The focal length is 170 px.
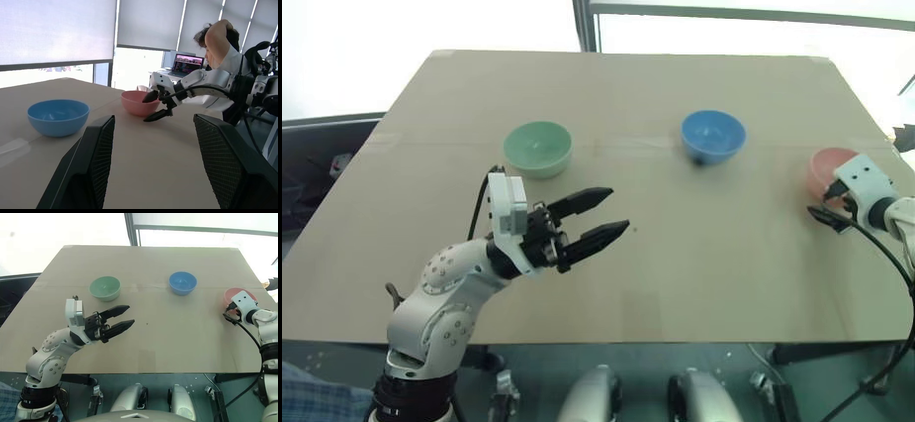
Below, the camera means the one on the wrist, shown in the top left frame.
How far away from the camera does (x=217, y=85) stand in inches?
15.52

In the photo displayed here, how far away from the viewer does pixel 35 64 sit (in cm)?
89.6

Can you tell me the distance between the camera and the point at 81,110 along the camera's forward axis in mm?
467

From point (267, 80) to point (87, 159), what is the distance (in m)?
0.404

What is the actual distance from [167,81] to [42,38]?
78.6 cm

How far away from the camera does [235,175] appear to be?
0.062 metres

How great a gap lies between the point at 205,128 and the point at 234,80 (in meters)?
0.349

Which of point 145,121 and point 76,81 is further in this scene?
point 76,81

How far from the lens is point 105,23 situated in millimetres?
1305

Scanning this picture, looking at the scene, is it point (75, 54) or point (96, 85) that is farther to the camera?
point (75, 54)

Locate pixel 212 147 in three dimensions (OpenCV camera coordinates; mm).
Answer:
(34, 19, 79)

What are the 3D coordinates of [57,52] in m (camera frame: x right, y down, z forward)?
(-0.480, -0.308, 0.989)

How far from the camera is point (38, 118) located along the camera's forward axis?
412 mm

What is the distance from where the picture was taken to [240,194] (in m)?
0.061

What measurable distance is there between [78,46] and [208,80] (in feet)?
3.172

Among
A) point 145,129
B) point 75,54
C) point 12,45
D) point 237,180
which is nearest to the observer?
point 237,180

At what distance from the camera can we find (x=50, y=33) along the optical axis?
92.9 cm

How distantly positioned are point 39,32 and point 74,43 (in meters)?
0.232

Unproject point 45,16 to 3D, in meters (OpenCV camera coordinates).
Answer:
(-0.490, -0.463, 0.882)

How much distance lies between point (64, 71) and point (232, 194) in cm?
124.7

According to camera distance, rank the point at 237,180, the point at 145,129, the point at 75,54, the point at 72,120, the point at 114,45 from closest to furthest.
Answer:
the point at 237,180
the point at 72,120
the point at 145,129
the point at 75,54
the point at 114,45

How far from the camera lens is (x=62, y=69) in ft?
3.734

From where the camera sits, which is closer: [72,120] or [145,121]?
[72,120]
